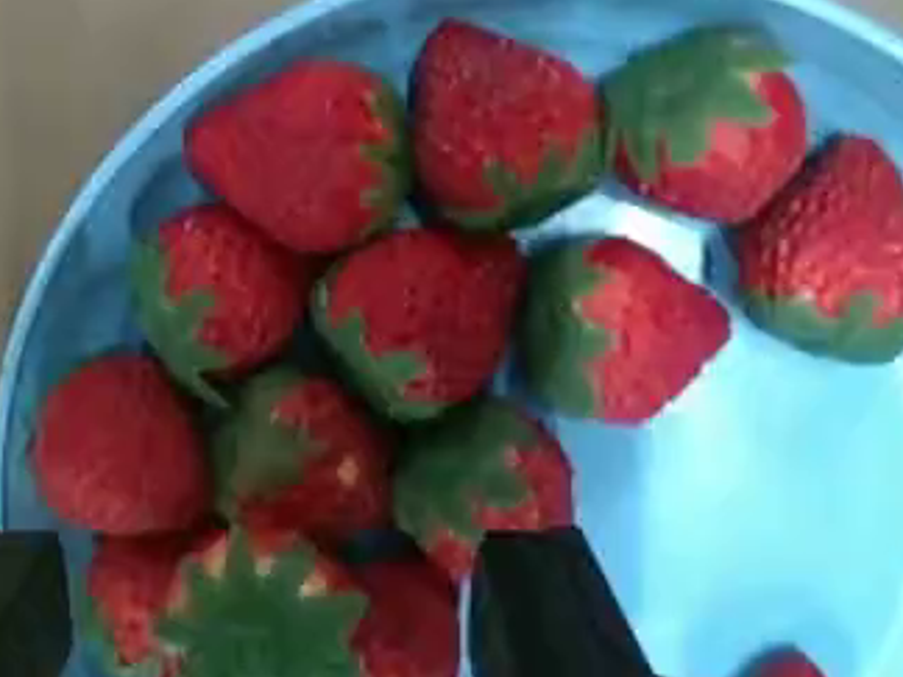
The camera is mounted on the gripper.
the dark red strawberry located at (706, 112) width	29 mm.
